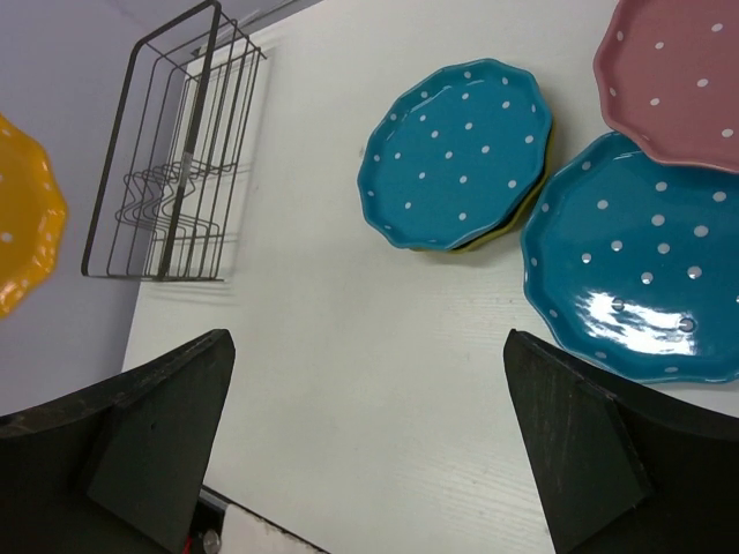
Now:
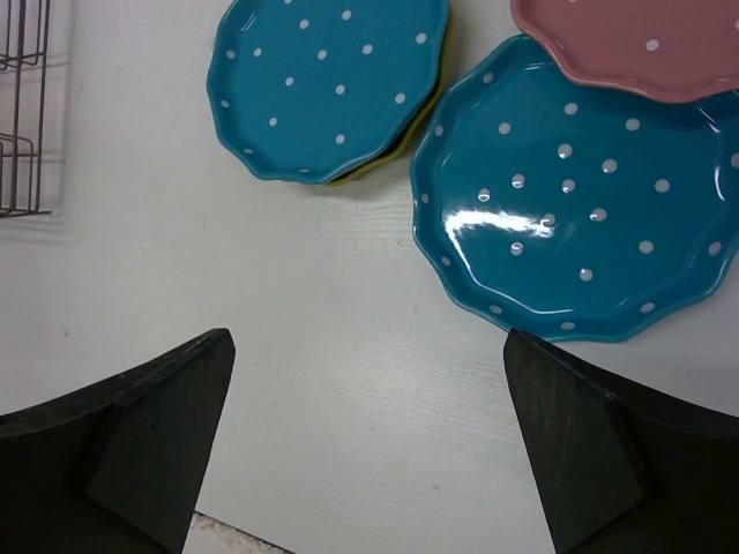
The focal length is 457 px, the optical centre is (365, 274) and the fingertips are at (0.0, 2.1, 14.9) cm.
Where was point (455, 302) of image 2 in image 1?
[564, 349]
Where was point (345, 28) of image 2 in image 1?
[468, 135]
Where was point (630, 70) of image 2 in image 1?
[710, 153]
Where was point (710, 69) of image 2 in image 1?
out of view
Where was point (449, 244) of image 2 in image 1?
[556, 299]
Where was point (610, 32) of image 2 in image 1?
[689, 126]
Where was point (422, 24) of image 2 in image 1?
[529, 129]
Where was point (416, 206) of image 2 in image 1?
[526, 268]
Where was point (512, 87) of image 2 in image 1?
[607, 172]
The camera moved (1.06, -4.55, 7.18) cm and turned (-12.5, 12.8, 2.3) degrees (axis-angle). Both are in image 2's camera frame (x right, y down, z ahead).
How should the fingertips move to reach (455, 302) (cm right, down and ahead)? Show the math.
Same point in image 1: (564, 349)
Lens distortion: small
Without the rotation = (564, 349) rotated by (12.5, -12.8, -2.3) degrees = (451, 241)
Disparity in y = 241 - 302 = -61 px
Pixels from centre = 241 - 274 = -33 px
Depth = (focal length · move down - pixels from centre · move ahead) / disparity = (457 · (-4.55) - (-33) · 7.18) / (-61) = (-2079.35 - (-236.94)) / (-61) = -1842.41 / (-61) = 30.2 cm
Right of the camera = (x - centre x) · depth / focal length = (455 - 365) · 30.2 / 457 = 5.9 cm
Down from the camera = (y - centre y) · depth / focal length = (302 - 274) · 30.2 / 457 = 1.9 cm
Offset = (right, down, depth) - fingertips = (5.9, 1.9, 30.2) - (0.0, 2.1, 14.9) = (5.9, -0.2, 15.3) cm
Is that point where the fingertips would close? no
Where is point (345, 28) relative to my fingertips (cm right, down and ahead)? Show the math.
Same point in image 1: (468, 135)
Lens distortion: small
Without the rotation = (468, 135) rotated by (12.5, -12.8, -2.3) degrees = (361, 19)
Disparity in x = 361 - 345 = 16 px
Pixels from centre = 361 - 365 = -4 px
Depth = (focal length · move right - pixels from centre · move ahead) / disparity = (457 · 1.06 - (-4) · 7.18) / 16 = (484.42 - (-28.72)) / 16 = 513.14 / 16 = 32.1 cm
Right of the camera ≈ -1.4 cm
Down from the camera ≈ -17.5 cm
Offset = (right, down, depth) - fingertips = (-1.4, -17.5, 32.1) - (0.0, 2.1, 14.9) = (-1.4, -19.6, 17.2) cm
Is that point where the fingertips would close? no
